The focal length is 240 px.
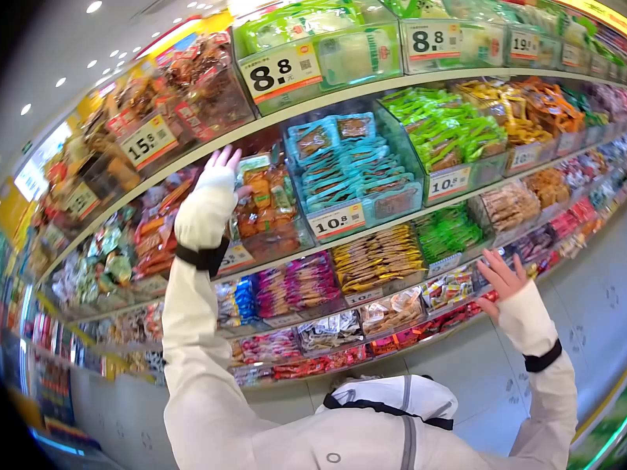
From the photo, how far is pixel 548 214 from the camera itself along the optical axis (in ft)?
1.680

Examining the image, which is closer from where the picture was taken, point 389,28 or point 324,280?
point 389,28

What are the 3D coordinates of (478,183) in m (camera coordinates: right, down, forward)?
(0.337, -0.104, 0.404)

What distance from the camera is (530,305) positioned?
0.703 feet

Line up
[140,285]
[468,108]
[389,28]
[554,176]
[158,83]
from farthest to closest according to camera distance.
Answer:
[554,176] > [140,285] > [468,108] > [158,83] > [389,28]

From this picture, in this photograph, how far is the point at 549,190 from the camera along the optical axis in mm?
476

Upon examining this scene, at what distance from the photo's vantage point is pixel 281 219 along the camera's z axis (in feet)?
1.342

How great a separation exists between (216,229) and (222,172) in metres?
0.089

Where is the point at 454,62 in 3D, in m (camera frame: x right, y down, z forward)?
(0.206, -0.263, 0.248)

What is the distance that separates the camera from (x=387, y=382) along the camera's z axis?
1.594 ft

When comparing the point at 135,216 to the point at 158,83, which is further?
the point at 135,216

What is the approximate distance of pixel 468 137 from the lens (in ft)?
1.107

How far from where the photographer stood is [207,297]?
32.0 centimetres

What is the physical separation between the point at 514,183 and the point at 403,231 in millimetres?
420

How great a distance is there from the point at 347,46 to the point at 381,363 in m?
1.428

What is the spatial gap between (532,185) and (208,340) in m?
0.888

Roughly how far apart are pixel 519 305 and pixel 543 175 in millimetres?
647

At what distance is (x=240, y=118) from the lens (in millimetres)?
301

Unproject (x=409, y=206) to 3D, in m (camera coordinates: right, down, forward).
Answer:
(0.173, -0.052, 0.412)

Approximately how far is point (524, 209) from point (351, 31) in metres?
0.632

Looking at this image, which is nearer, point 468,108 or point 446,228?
point 468,108

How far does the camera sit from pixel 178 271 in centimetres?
29.3

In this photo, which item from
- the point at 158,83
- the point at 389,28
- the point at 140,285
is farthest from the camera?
the point at 140,285
